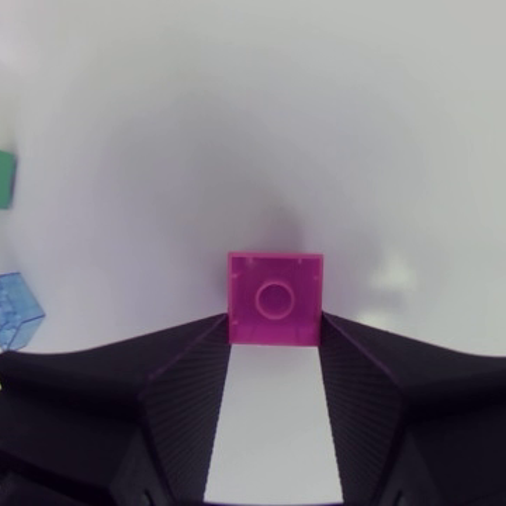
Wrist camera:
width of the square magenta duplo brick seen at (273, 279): 2.9 cm
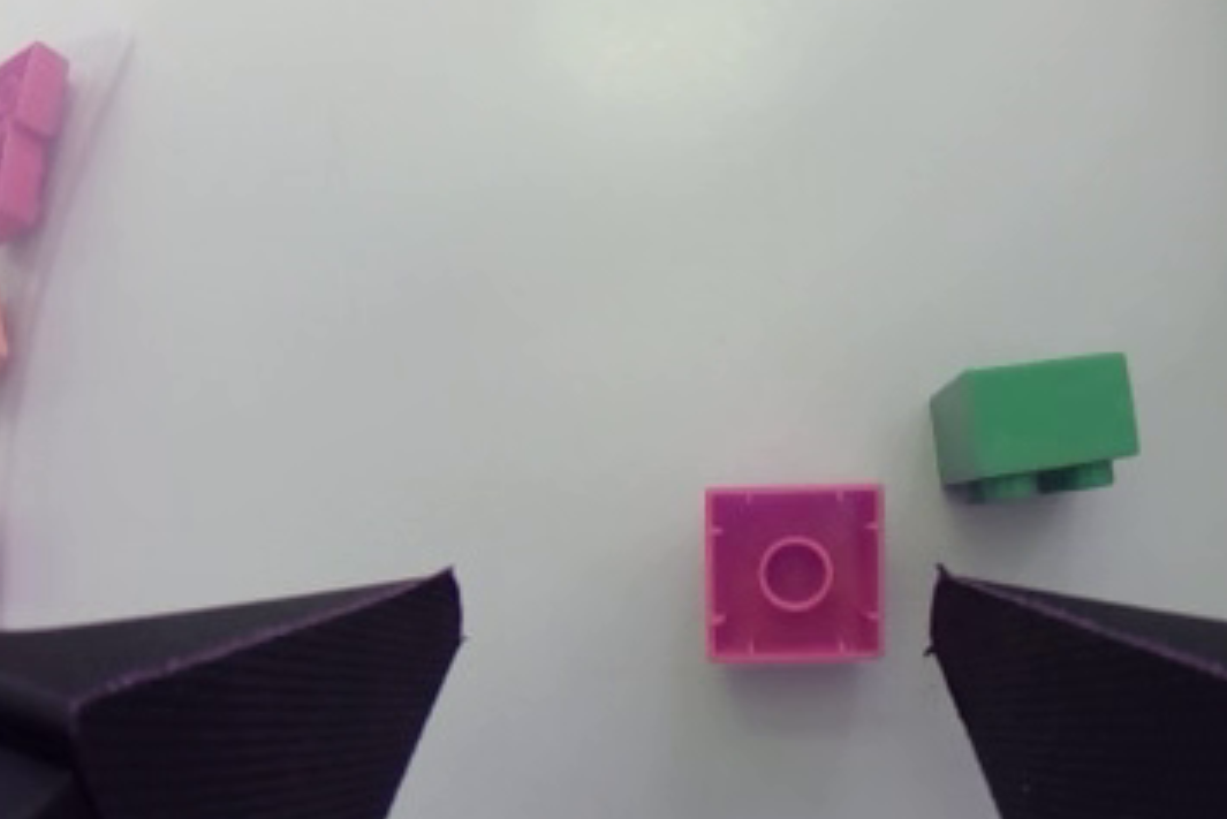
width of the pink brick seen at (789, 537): 3.2 cm
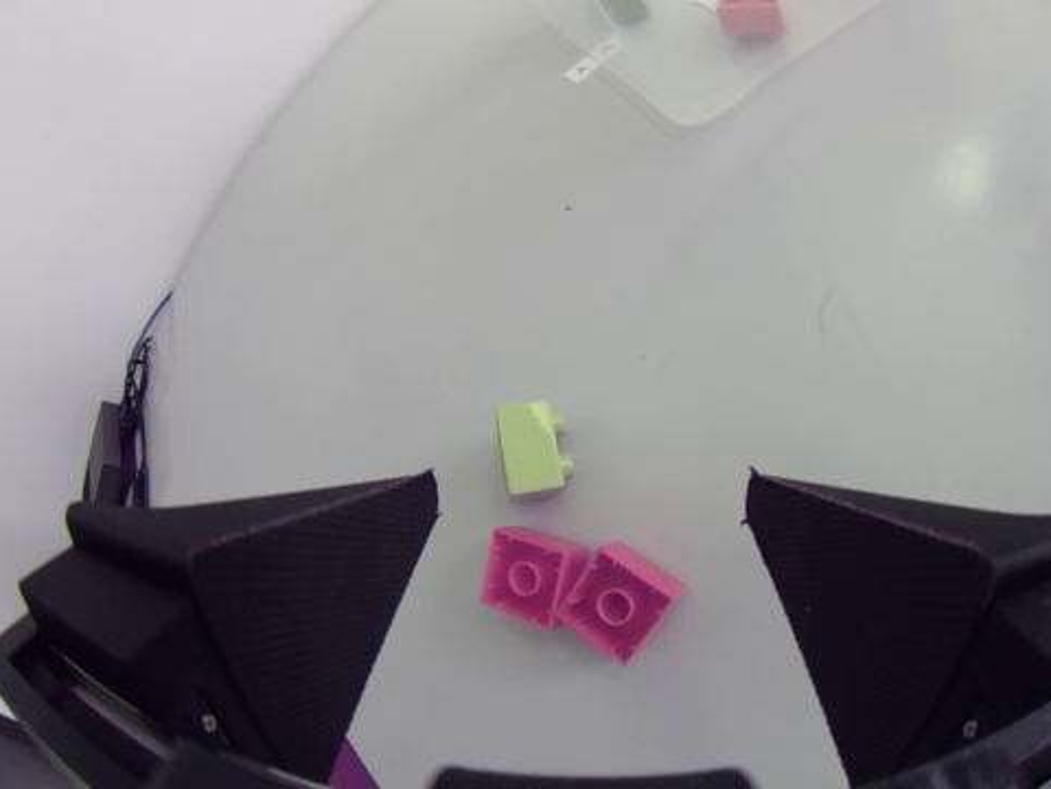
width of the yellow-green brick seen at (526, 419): 1.9 cm
